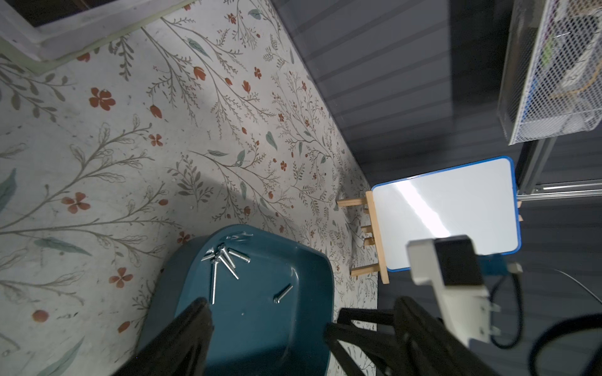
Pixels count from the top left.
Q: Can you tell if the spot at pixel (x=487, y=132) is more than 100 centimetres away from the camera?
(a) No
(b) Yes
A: (a) No
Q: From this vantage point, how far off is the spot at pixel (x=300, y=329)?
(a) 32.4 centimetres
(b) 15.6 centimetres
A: (a) 32.4 centimetres
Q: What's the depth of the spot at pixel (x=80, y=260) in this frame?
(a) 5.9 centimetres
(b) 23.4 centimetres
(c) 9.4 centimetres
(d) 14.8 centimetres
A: (d) 14.8 centimetres
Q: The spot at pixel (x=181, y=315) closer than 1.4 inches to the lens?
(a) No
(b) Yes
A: (a) No
